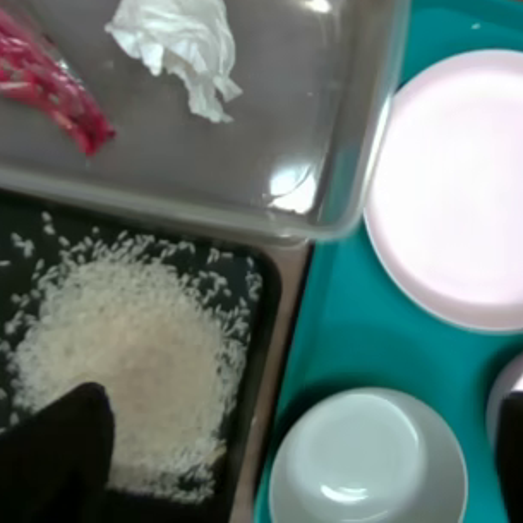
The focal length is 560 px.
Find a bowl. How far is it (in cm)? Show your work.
Pixel: (367, 460)
Edge pixels: (276, 456), (462, 456)
Size in the image = 462 - 276 = 186 px
Real size ≈ 11.5 cm
Depth = focal length * real size / size in the image = 560 * 11.5 / 186 = 34.6 cm
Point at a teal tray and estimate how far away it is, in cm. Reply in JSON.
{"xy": [371, 342], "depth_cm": 37.8}
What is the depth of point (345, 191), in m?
0.29
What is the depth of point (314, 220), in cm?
36.5
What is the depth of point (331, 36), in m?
0.37
